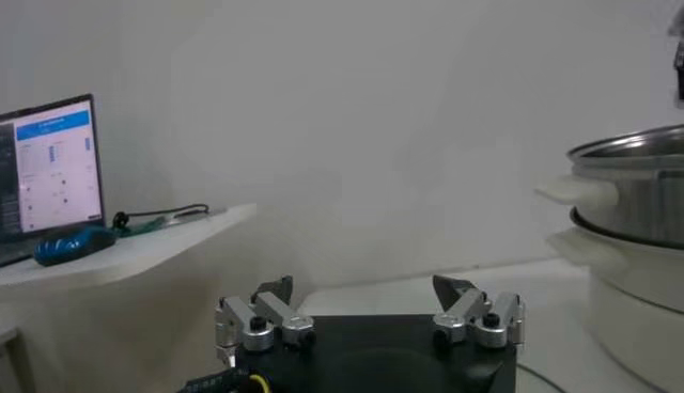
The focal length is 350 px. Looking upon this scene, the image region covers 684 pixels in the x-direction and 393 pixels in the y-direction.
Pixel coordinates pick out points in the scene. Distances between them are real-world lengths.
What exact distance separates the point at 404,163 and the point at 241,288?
1.476ft

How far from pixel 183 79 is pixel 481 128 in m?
0.605

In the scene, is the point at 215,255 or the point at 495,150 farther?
the point at 215,255

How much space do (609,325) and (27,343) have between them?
1.257 m

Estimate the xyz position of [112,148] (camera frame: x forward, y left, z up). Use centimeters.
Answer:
(77.8, 52.0, 11.4)

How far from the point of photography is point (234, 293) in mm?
786

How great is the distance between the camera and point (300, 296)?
758 mm

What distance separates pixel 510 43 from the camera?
61.2cm

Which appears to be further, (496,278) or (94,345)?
(94,345)

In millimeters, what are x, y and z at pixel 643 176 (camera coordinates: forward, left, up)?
(279, -240, 19)

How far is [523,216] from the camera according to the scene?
0.656m

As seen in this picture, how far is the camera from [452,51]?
2.069 ft

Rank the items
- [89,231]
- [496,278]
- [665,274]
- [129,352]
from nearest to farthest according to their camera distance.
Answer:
1. [665,274]
2. [89,231]
3. [496,278]
4. [129,352]

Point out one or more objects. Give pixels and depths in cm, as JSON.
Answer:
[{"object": "laptop", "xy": [47, 166], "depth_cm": 64.7}]

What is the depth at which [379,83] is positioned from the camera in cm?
66.1

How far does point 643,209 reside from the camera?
0.286 m

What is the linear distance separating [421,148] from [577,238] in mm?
353

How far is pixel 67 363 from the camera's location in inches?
35.34
